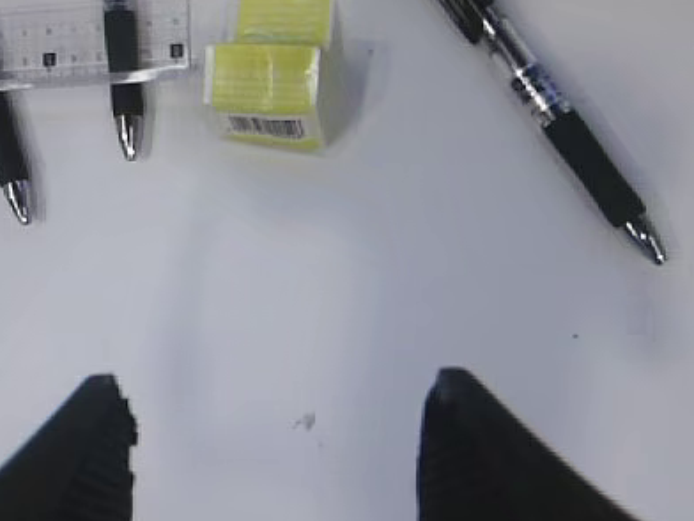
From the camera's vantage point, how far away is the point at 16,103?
0.32 meters

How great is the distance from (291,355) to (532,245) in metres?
0.09

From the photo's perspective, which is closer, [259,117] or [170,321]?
[259,117]

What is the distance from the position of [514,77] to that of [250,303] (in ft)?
0.38

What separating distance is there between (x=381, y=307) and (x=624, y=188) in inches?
3.35

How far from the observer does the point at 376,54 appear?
0.30m

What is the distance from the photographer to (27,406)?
324mm

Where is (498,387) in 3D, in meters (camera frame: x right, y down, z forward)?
(0.049, 0.041, 0.290)

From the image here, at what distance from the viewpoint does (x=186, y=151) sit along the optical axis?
0.31m

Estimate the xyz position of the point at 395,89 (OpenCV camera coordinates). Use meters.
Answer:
(0.017, -0.058, 0.296)

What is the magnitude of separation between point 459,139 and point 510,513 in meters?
0.22

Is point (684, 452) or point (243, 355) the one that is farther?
point (243, 355)

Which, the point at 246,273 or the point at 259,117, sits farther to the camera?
the point at 246,273

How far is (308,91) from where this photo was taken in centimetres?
27.6

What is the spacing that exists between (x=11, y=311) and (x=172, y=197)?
78 millimetres

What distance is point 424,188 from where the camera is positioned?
29.4cm

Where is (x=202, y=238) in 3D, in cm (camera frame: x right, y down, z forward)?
(-5.2, -0.8, 31.0)

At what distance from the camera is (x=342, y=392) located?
11.79 inches

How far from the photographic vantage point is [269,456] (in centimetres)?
30.5

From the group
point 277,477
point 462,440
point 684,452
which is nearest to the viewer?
point 462,440

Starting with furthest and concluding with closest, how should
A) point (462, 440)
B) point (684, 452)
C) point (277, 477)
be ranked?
point (277, 477) → point (684, 452) → point (462, 440)

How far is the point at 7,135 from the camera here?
316 millimetres

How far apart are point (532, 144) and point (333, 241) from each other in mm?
73
